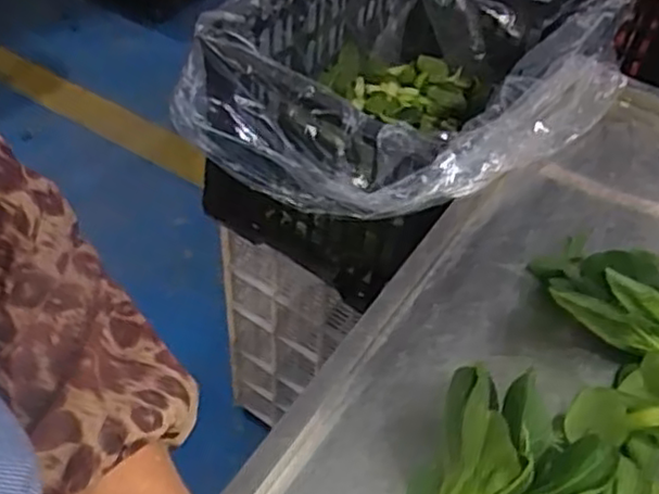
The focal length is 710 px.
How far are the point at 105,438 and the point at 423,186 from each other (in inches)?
16.86

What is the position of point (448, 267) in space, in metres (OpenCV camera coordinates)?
(0.106, 0.019, 0.636)

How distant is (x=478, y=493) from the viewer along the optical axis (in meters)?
0.44

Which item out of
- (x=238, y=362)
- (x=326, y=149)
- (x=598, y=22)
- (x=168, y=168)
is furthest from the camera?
(x=168, y=168)

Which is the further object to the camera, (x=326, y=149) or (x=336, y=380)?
(x=326, y=149)

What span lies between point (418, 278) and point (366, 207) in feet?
0.35

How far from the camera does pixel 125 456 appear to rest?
313 millimetres

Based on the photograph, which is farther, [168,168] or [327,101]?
[168,168]

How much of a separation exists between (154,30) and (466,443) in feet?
6.73

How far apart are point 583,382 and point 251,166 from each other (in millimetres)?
405

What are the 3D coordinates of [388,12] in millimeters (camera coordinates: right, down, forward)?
(88, -353, 1088)

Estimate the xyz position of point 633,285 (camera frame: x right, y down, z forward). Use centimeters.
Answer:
(22.9, 2.9, 54.3)

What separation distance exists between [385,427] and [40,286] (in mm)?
285

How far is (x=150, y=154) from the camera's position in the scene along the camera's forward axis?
75.43 inches

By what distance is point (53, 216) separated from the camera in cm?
35.1

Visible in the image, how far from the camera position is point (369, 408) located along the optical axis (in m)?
0.54

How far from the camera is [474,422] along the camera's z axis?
1.486 feet

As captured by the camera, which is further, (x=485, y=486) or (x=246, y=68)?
(x=246, y=68)

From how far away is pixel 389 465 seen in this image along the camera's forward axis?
503 millimetres

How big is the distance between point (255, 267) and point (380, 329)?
0.59m

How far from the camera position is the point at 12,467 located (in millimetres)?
234

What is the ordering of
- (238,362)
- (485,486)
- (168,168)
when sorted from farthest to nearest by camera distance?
(168,168) → (238,362) → (485,486)

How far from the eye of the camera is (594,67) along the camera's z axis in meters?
0.80
